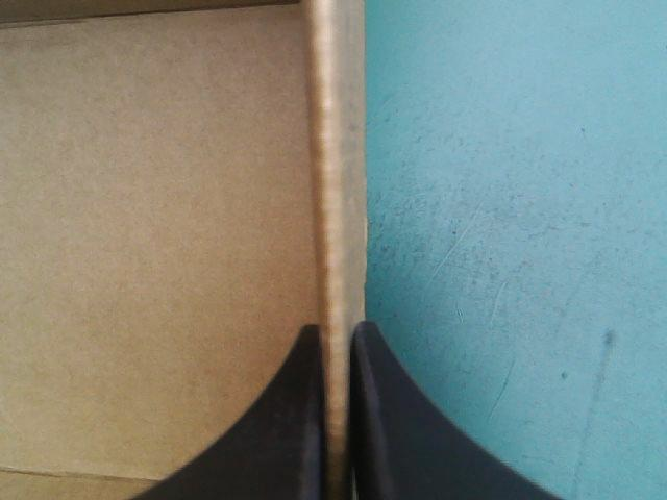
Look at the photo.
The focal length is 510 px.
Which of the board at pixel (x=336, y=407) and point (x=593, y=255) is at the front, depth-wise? The board at pixel (x=336, y=407) is nearer.
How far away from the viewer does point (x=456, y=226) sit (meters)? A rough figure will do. About 0.38 meters.
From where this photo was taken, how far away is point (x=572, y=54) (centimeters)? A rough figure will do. About 39 centimeters from the camera.
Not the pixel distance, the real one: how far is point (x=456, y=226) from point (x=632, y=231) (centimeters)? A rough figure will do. Close to 11 centimeters.
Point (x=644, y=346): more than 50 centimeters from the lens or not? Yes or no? no
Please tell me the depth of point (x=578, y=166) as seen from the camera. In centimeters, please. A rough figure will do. 37 centimeters from the camera.
